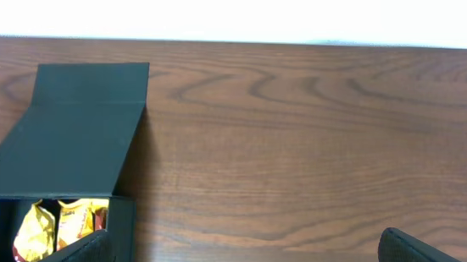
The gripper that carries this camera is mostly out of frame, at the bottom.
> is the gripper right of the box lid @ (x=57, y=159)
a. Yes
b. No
a
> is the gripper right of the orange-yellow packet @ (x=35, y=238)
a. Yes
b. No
a
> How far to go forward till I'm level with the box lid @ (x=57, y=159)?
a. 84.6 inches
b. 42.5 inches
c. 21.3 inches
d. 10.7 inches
d
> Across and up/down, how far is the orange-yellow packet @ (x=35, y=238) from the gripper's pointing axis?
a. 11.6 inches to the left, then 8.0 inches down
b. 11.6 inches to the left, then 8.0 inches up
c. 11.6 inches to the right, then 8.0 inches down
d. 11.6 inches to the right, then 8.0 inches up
a
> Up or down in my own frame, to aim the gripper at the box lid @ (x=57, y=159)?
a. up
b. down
b
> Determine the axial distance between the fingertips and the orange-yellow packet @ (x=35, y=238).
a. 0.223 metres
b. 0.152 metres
a
